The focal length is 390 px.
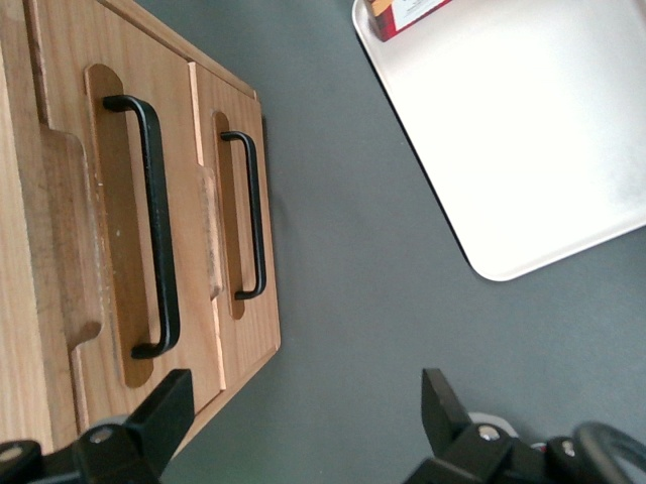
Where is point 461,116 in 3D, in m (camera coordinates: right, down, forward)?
(0.156, -0.147, 0.450)

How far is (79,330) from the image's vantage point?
0.727ft

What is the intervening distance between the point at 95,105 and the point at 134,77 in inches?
2.09

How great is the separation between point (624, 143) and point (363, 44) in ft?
1.020

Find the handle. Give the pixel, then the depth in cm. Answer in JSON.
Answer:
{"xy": [151, 222], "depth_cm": 24.0}

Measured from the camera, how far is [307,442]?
543 mm

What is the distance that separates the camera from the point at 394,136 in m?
0.473

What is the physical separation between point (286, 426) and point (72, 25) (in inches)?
20.16

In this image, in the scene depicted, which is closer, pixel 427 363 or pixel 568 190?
pixel 568 190

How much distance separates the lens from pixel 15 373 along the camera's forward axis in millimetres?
202

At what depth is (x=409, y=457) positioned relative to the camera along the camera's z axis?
51.0cm

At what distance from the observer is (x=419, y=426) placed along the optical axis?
0.502 meters

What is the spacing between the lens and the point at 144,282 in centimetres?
26.3

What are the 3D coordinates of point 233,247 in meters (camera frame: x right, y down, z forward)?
(-0.095, 0.005, 0.394)

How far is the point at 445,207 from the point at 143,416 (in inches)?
16.26

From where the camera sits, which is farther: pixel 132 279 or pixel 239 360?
pixel 239 360

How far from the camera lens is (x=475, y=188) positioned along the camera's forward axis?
1.491 ft

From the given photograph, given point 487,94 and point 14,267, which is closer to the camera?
point 14,267
